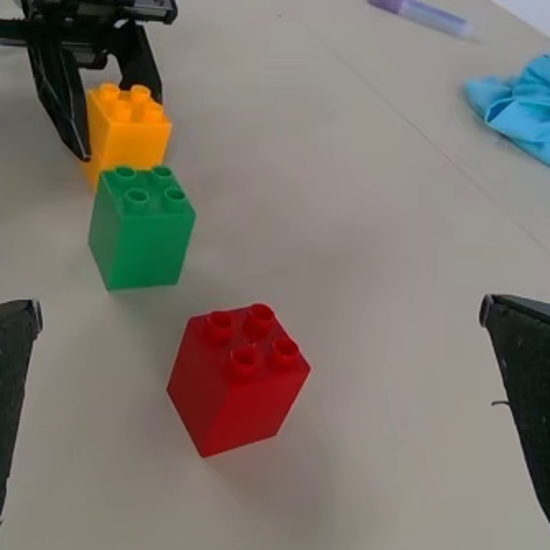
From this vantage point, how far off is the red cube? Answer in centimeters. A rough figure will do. That's 20 centimetres.
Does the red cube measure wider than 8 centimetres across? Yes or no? No
